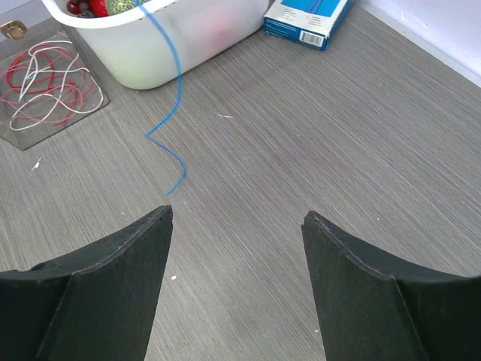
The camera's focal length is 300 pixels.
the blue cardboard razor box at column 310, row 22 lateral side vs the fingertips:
Right.
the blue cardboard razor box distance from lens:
47.1 cm.
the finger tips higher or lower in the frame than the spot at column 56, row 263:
Higher.
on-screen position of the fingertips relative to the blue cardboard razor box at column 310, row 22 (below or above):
Below.
